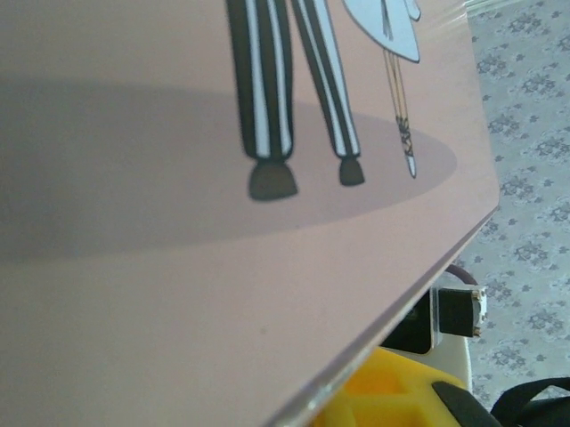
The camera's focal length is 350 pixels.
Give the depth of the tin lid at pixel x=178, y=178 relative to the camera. 53mm
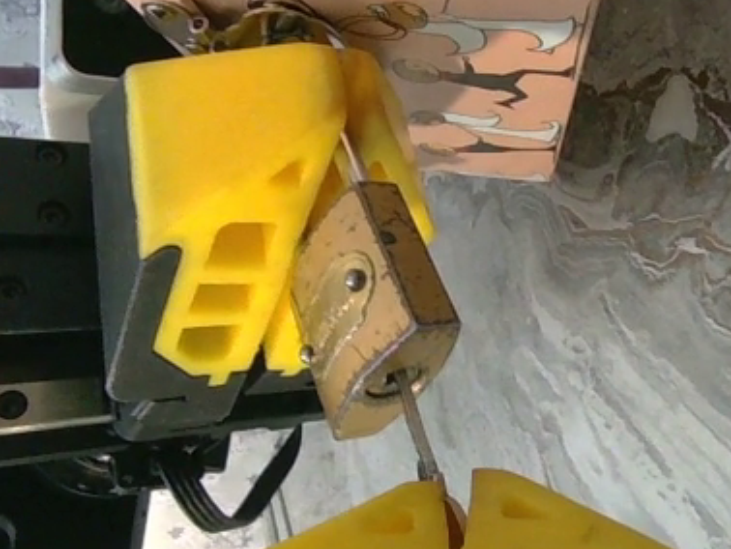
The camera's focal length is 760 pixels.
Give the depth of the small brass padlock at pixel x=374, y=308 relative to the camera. 106mm
